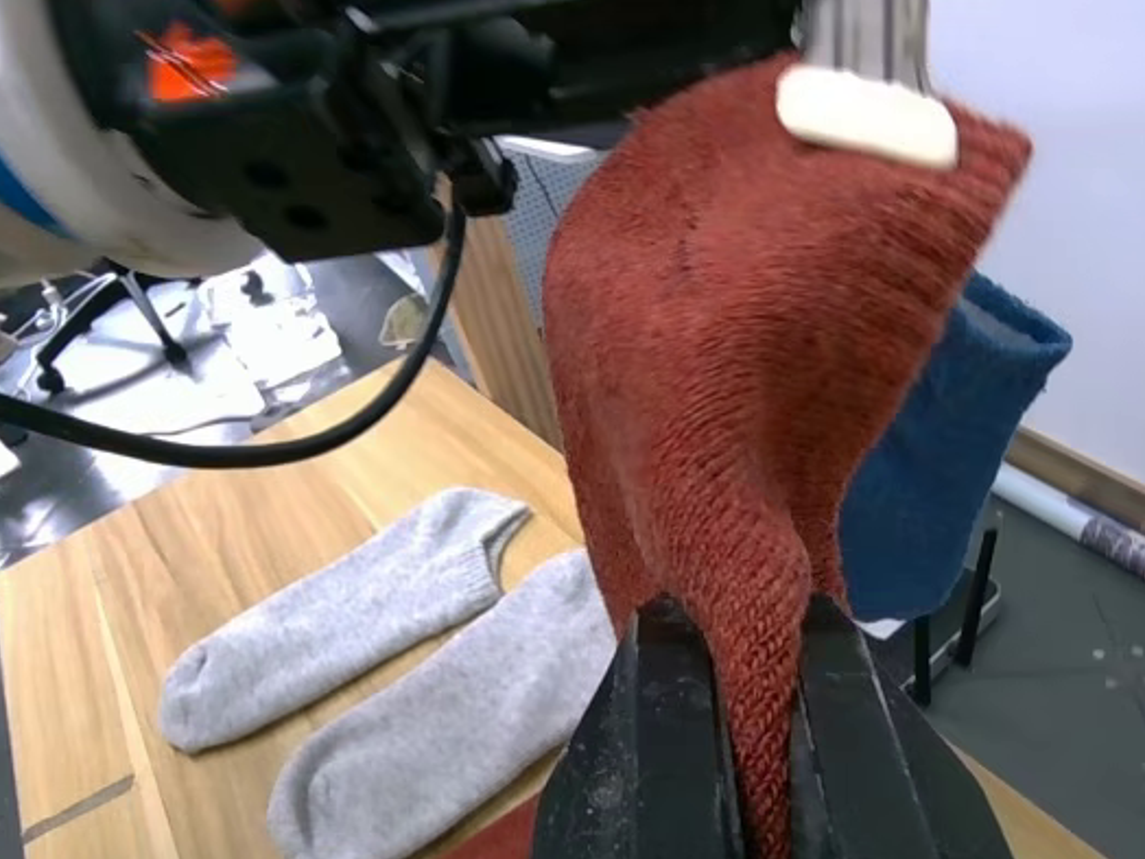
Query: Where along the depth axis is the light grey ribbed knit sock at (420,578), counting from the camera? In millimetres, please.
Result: 424 millimeters.
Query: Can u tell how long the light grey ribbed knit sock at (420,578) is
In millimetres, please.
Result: 199 millimeters.
